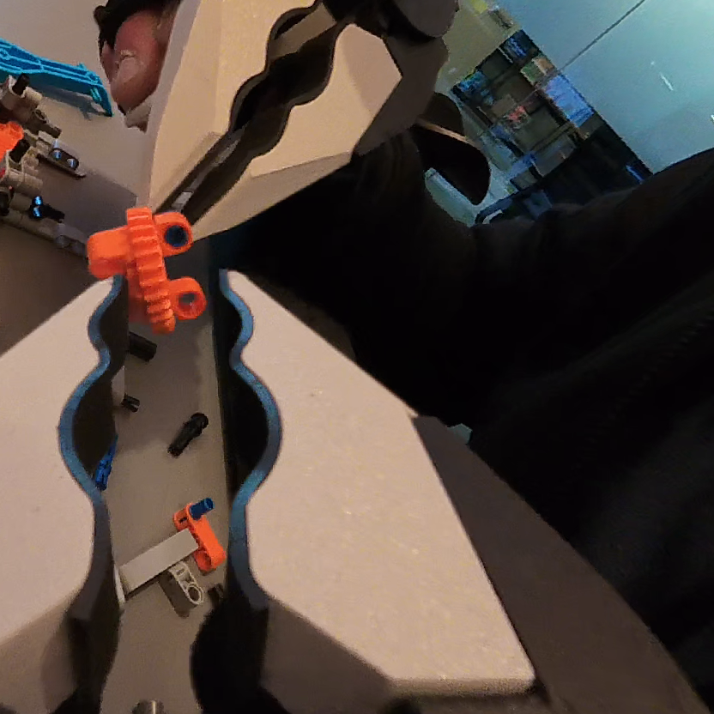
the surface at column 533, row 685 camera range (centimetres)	6.9
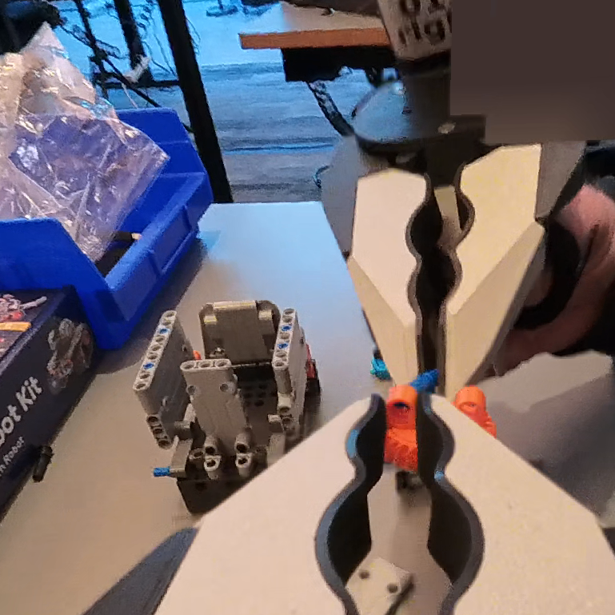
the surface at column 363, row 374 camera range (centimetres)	42.6
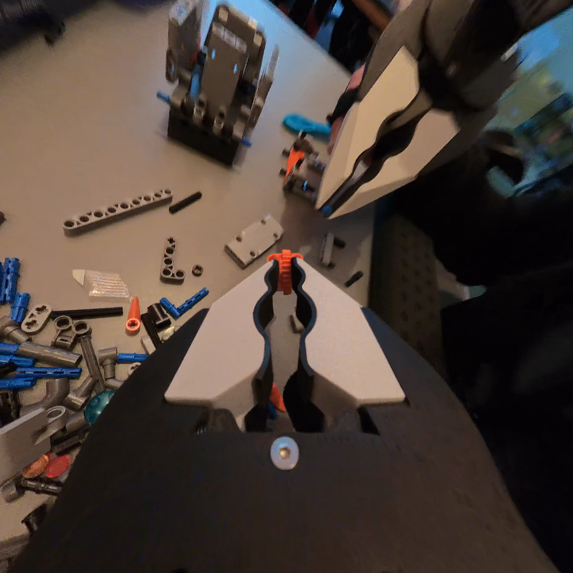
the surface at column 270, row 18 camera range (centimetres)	38.7
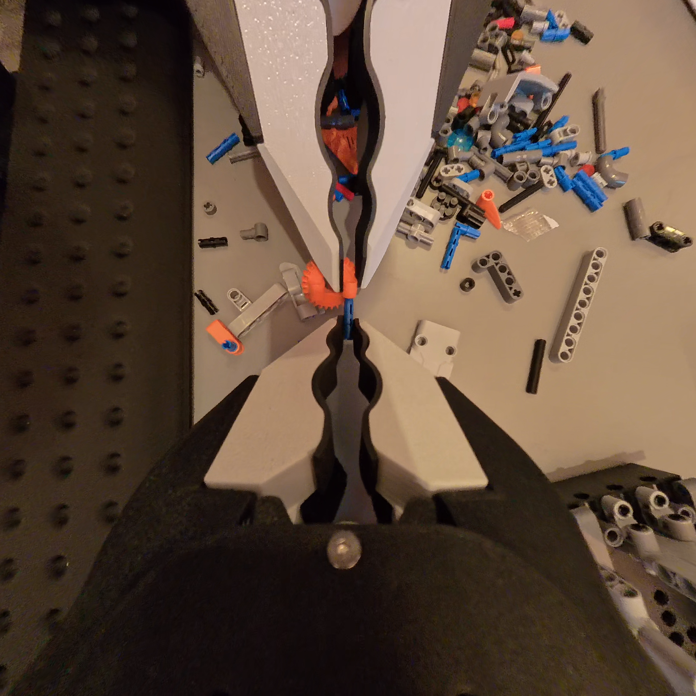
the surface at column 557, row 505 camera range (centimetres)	6.0
